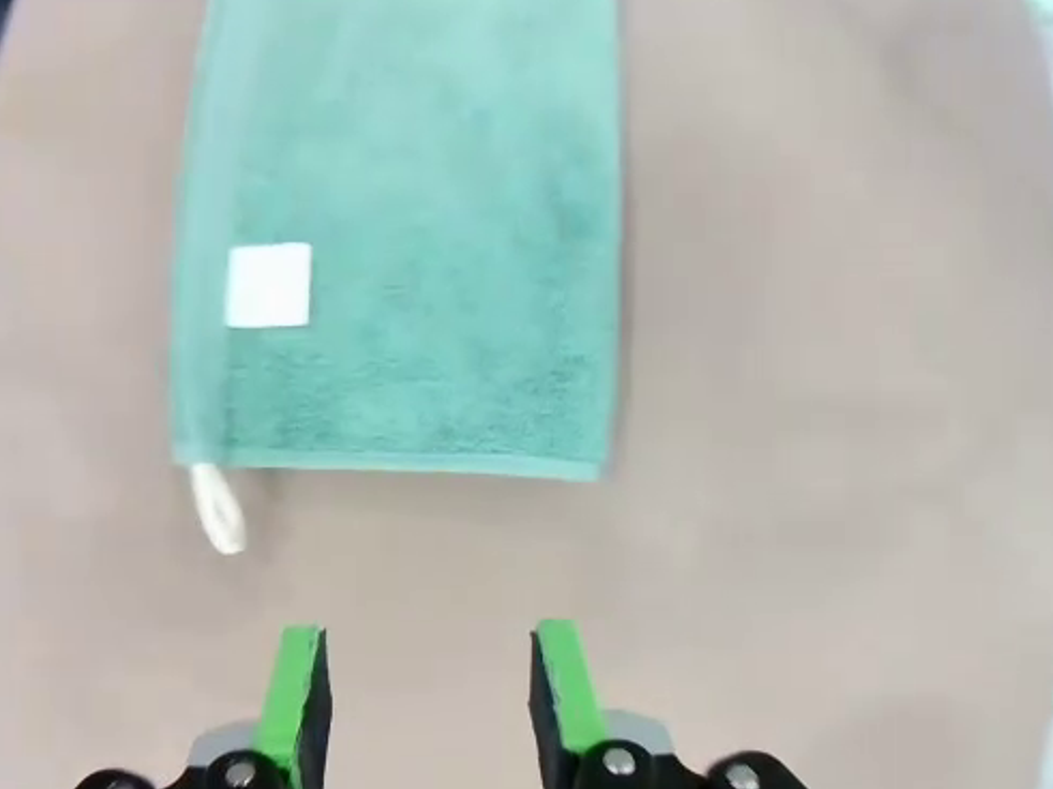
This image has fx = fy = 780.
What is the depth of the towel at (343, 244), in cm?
30.4
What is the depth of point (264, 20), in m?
0.29
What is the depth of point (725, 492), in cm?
31.5
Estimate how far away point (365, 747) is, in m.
0.30
